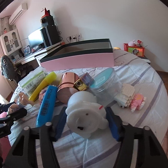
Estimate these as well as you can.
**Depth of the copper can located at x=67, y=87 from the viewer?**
132 mm.

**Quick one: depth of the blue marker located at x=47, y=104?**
124 mm.

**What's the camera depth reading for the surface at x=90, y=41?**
401 mm.

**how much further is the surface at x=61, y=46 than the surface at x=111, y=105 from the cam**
297 mm.

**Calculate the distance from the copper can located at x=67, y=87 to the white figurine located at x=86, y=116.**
68 mm.

